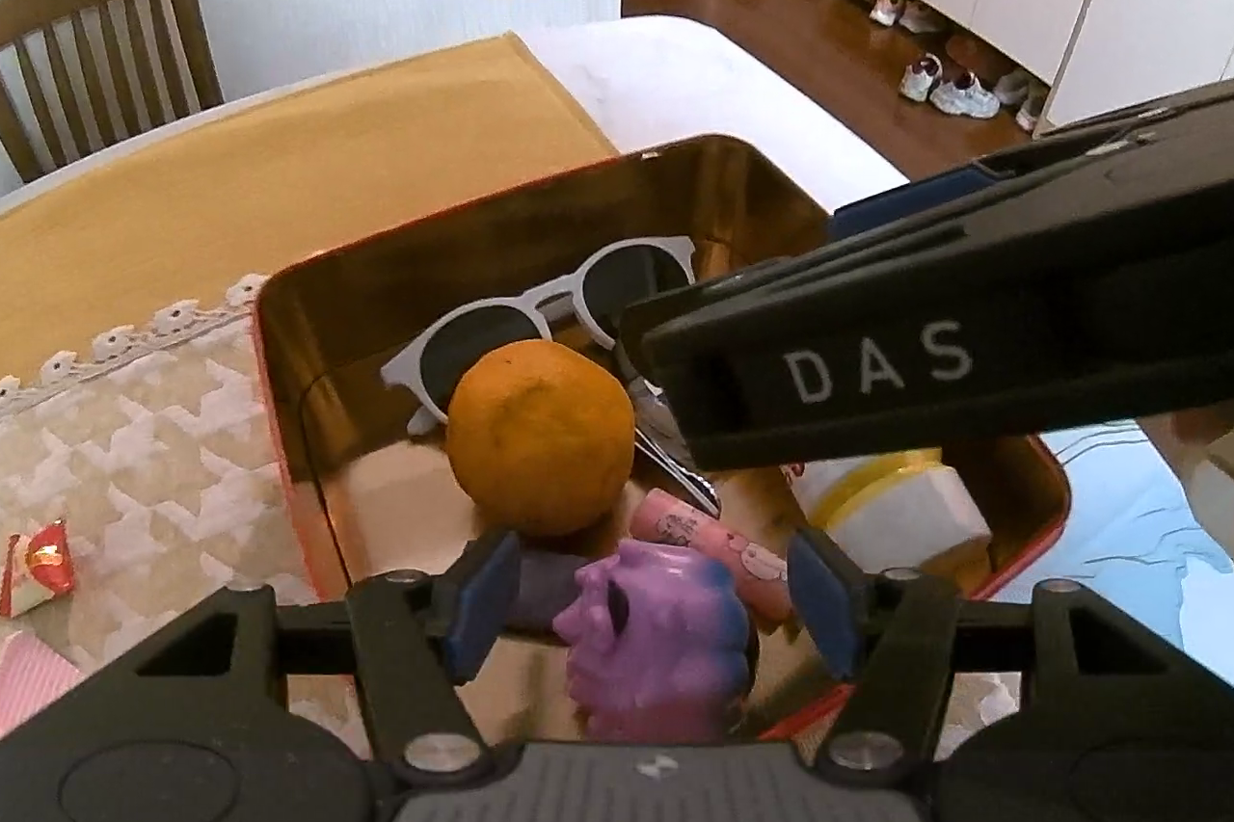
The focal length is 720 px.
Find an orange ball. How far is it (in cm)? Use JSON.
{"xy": [542, 423], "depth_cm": 18.1}
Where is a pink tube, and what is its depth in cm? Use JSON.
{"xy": [664, 518], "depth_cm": 20.1}
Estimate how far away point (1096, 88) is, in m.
1.492
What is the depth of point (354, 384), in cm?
23.4
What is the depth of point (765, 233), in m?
0.260
